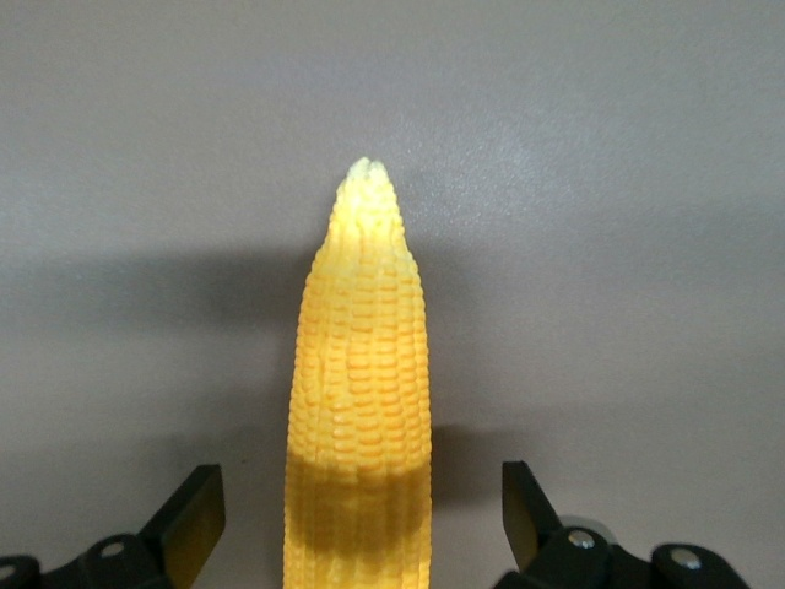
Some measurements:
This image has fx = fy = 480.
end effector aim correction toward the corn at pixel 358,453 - 0.0 centimeters to the left, 1.8 centimeters up.
